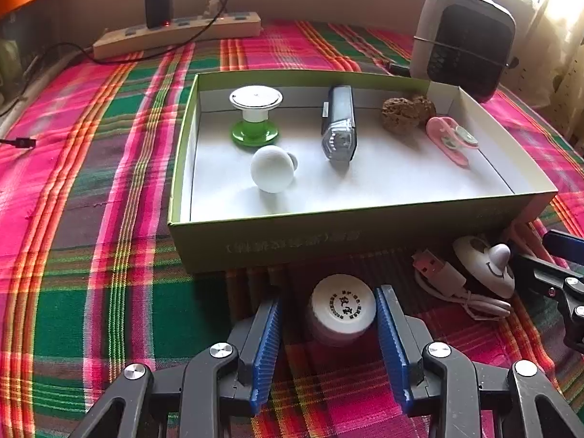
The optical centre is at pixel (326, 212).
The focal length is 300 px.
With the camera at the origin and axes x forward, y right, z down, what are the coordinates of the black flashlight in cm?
(17.6, 0.7, -5.7)

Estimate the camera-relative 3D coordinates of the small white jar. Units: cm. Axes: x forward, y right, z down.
(11.0, 0.6, 3.5)

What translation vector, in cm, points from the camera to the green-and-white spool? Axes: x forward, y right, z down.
(17.7, -4.6, -6.4)

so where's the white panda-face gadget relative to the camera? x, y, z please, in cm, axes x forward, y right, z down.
(13.2, 8.0, 2.3)

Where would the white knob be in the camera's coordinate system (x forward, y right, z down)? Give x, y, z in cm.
(15.0, -2.8, -2.5)

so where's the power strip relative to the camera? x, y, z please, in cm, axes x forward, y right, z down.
(30.8, -20.9, -25.6)

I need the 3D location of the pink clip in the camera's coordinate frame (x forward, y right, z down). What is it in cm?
(21.5, 10.0, -6.3)

